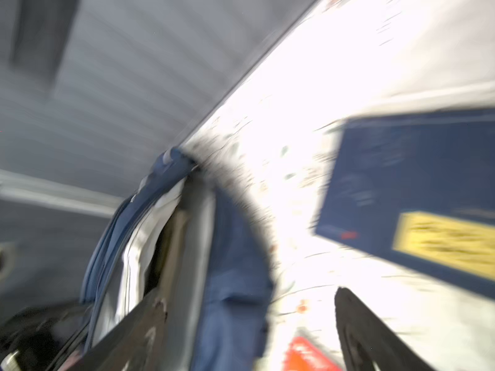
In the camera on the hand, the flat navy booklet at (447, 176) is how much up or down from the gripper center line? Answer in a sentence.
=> Aligning the fingers with the flat navy booklet at (447, 176), as seen in the wrist camera, takes a vertical move of 16 mm up.
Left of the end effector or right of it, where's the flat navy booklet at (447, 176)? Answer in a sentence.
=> For alignment with the flat navy booklet at (447, 176), the direction of travel is right.
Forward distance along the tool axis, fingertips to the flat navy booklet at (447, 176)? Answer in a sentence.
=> The forward offset of the flat navy booklet at (447, 176) from the gripper's fingertips along the tool axis is 85 mm.
